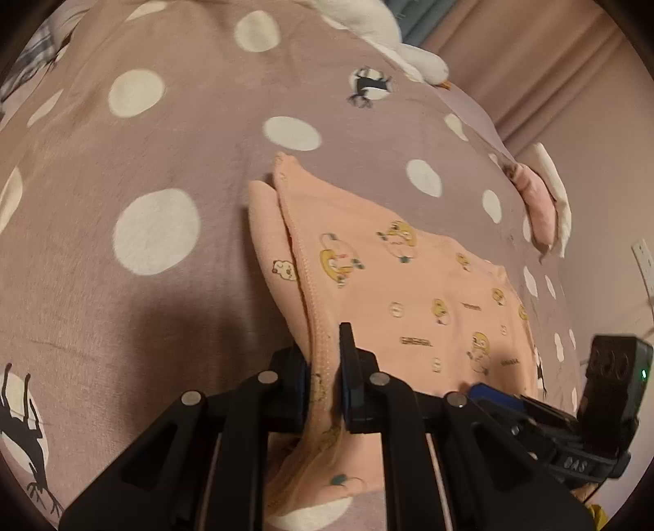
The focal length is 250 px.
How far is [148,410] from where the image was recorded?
0.297 feet

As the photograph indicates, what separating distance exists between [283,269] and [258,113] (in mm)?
217

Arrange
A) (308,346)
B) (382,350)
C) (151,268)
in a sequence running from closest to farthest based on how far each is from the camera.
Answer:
(308,346) → (151,268) → (382,350)

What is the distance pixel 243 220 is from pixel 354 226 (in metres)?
0.087

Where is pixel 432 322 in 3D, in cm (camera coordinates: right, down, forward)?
(8.7, 4.5, 19.2)

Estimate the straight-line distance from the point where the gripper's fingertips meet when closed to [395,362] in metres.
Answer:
0.059

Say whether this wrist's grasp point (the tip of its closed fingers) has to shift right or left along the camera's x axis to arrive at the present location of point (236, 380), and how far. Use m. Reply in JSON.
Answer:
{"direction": "left", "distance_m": 0.051}

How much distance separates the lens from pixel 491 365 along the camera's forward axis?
0.203 meters

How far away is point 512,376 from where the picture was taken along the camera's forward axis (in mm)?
200

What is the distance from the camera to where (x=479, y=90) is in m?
0.833

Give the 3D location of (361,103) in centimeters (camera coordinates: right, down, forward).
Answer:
(4.9, -24.2, 31.0)

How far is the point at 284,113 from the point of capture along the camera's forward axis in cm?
25.4

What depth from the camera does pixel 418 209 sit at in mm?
291

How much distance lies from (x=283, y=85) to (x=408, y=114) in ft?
0.652

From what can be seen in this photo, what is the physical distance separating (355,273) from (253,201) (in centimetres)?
8.4

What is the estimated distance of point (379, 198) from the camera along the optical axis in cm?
26.4

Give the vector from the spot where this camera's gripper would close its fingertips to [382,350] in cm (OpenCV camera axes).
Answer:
(3.6, 1.9, 2.5)

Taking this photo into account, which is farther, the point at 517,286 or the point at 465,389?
the point at 517,286

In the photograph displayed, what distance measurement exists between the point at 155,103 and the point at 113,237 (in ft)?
0.542

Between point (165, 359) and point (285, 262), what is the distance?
8.6 cm

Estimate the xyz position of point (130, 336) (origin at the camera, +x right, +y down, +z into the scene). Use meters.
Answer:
(-0.110, 0.038, 0.104)

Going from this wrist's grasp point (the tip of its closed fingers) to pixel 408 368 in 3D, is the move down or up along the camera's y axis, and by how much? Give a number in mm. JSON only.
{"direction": "down", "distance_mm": 35}

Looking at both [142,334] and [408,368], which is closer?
[142,334]

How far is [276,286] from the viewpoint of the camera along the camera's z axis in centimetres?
11.6

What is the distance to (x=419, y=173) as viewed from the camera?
32.6 centimetres

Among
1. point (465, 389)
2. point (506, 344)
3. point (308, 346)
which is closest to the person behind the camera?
point (308, 346)
